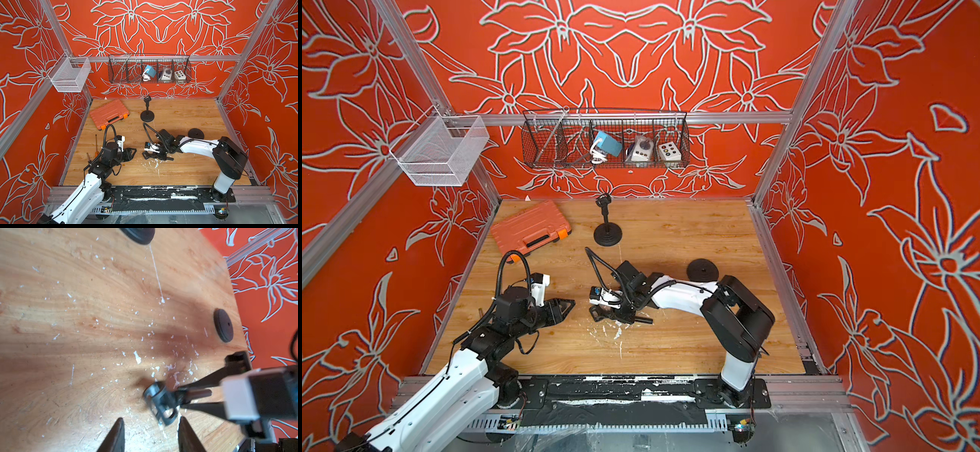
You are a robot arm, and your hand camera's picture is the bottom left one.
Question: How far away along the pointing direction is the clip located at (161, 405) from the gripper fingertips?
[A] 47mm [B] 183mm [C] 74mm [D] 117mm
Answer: C

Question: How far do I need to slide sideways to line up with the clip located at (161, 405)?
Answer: 15mm right

